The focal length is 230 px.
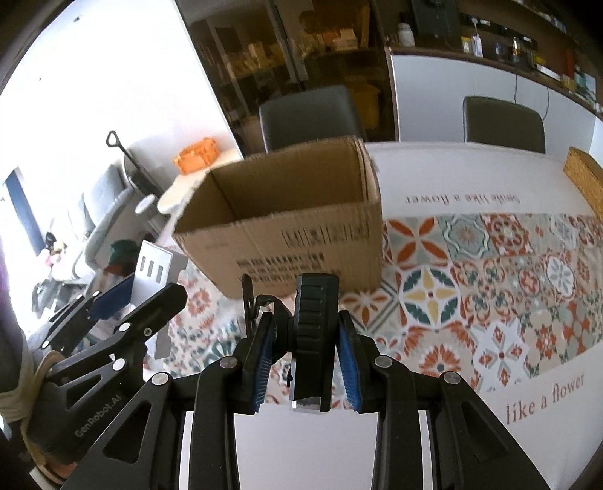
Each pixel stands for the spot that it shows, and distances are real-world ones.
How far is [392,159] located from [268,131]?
0.554 metres

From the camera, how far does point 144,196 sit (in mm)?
1557

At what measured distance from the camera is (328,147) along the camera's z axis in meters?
0.290

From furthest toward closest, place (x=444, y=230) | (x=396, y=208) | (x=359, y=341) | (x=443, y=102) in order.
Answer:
(x=443, y=102), (x=396, y=208), (x=444, y=230), (x=359, y=341)

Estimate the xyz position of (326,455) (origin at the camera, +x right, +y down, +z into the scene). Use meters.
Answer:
(0.024, 0.220, 0.191)

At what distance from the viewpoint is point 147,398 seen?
0.166 feet

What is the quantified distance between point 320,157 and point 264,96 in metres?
1.007

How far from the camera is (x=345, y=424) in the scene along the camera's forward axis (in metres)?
0.211

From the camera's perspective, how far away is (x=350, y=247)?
0.760 ft

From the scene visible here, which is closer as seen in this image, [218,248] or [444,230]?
[218,248]

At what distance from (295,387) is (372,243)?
0.165m

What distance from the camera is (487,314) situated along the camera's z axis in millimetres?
234

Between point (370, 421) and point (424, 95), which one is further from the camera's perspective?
point (424, 95)

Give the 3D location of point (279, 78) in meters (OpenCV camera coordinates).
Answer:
(-0.129, -0.901, 0.892)

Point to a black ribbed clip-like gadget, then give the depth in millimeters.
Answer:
(314, 339), 100 millimeters

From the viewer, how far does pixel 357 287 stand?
0.297 metres

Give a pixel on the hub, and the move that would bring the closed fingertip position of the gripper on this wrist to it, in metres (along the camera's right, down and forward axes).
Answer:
(156, 264), offset (-0.097, -0.033, -0.001)

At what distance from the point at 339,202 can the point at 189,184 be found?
4.262 ft

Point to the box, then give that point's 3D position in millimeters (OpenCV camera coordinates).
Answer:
[302, 241], at (-3, -18, 229)

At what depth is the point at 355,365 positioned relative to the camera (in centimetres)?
7.4
